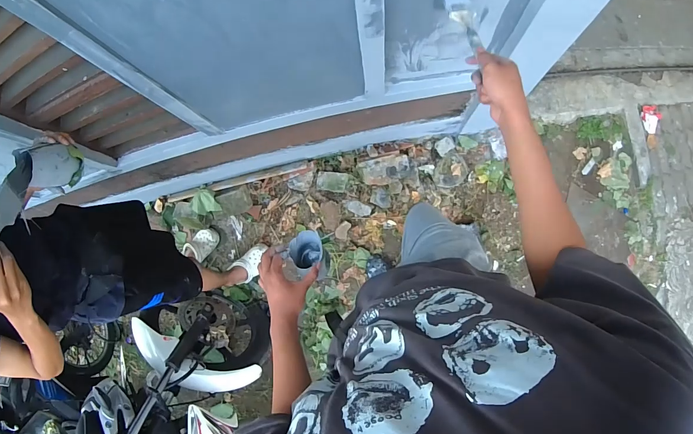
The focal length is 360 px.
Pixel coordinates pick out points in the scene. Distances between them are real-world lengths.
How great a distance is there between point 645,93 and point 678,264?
0.970 meters

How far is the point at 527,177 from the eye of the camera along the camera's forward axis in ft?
1.435

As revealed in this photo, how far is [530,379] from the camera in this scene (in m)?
0.217

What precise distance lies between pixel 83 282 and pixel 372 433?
26.68 inches

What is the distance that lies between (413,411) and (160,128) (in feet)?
3.292

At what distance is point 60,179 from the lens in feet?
1.585

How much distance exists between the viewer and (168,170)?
1331 millimetres

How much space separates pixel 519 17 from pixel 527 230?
51.0cm

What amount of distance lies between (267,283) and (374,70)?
538mm

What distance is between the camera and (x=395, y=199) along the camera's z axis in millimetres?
1480

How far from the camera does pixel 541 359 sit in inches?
9.04

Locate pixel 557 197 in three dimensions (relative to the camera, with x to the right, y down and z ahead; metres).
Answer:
(0.280, -0.024, 0.425)

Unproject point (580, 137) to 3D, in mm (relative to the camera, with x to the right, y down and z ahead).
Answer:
(1138, -375, 1473)

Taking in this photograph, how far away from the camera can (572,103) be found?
1.397 m

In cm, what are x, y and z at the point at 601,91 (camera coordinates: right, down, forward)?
(126.5, -60.8, 139.6)

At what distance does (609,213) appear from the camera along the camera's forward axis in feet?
4.899

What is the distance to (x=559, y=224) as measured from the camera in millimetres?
413
